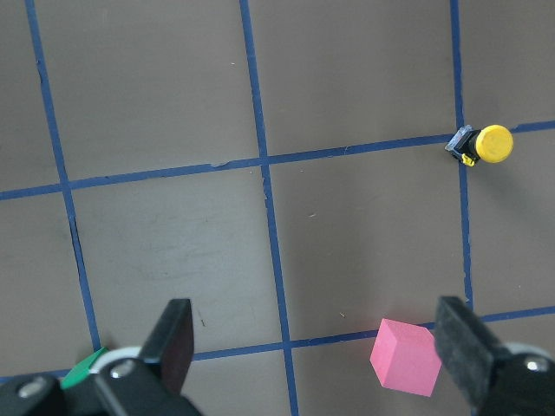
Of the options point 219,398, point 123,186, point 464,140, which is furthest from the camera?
point 219,398

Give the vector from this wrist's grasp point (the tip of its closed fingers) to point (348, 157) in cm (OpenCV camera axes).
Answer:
(6.5, -9.8, 32.6)

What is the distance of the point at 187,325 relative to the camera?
0.135 meters

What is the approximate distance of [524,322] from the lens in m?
0.524

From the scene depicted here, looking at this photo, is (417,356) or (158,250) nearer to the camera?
(417,356)

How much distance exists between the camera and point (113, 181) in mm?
480

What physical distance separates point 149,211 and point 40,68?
0.201 m

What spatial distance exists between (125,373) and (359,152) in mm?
421

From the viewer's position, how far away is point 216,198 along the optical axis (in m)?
0.487

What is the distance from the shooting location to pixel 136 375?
9.7 cm

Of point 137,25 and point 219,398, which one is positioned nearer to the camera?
point 137,25

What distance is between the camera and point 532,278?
51.5 cm

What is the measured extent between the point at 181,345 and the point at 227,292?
0.384 m

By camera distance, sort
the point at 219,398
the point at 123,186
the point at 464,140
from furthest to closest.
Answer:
the point at 219,398 → the point at 123,186 → the point at 464,140

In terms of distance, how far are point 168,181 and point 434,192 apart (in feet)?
1.055

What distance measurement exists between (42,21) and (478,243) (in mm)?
574

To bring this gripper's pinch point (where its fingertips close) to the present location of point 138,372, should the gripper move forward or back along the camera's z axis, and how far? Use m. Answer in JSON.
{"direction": "back", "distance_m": 0.061}

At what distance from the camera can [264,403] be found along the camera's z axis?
20.81 inches

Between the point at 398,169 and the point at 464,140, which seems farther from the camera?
the point at 398,169

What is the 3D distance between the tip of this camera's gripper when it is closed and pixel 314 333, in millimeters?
379

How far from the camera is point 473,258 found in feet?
1.669

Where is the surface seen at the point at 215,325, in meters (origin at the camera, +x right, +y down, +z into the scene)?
(-0.087, 0.150, 0.511)

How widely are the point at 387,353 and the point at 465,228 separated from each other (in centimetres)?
18.1

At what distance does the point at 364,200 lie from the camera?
1.619 feet

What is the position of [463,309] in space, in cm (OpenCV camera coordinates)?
(5.7, 3.3, 13.0)

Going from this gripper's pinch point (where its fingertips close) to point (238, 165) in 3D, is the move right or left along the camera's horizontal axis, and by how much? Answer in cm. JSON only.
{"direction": "left", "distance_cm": 6.6}

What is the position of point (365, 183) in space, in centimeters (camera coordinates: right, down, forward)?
(9.8, -2.8, 49.0)
